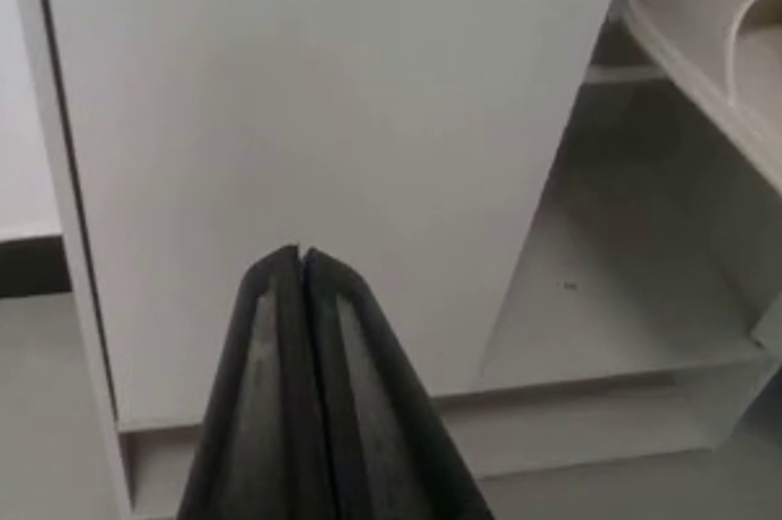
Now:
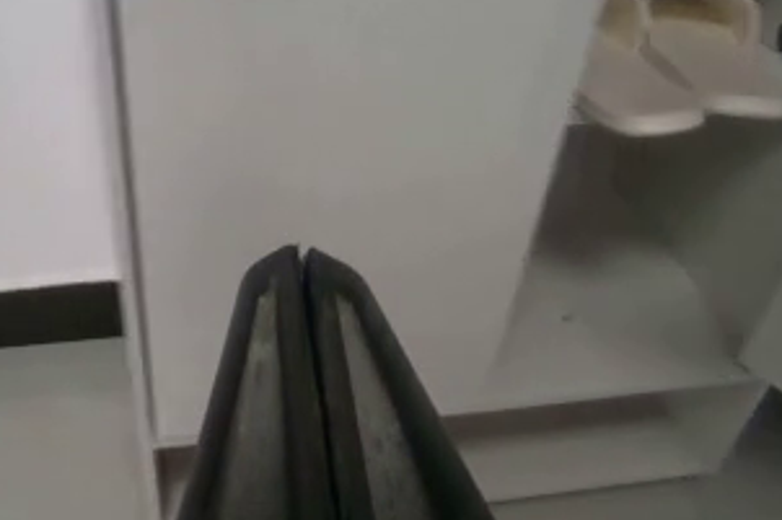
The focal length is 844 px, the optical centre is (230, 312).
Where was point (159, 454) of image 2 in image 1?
[127, 433]
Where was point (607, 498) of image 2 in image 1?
[603, 473]
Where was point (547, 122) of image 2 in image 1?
[554, 99]
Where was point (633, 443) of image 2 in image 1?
[634, 415]
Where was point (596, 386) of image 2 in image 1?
[598, 365]
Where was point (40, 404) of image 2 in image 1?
[8, 365]
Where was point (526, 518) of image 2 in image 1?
[522, 492]
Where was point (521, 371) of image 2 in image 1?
[518, 346]
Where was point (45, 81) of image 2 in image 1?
[1, 19]
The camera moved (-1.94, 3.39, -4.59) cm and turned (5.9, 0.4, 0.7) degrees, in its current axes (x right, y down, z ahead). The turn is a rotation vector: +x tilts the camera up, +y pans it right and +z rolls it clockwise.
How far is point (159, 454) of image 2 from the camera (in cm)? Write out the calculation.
Same point in image 1: (127, 433)
Lens distortion: small
Corrected for the turn = (127, 433) rotated by (-5.9, -0.4, -0.7) degrees = (121, 525)
Disparity in y = 525 - 454 = 71 px
Pixels from centre = 525 - 312 = 213 px
Depth = (focal length · move down - pixels from centre · move ahead) / disparity = (844 · 3.39 - 213 · (-4.59)) / 71 = (2861.16 - (-977.67)) / 71 = 3838.83 / 71 = 54.1 cm
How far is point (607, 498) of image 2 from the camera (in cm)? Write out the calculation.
Same point in image 1: (603, 473)
Lens distortion: small
Corrected for the turn = (603, 473) rotated by (-5.9, -0.4, -0.7) degrees = (608, 560)
Disparity in y = 560 - 498 = 62 px
Pixels from centre = 560 - 312 = 248 px
Depth = (focal length · move down - pixels from centre · move ahead) / disparity = (844 · 3.39 - 248 · (-4.59)) / 62 = (2861.16 - (-1138.32)) / 62 = 3999.48 / 62 = 64.5 cm
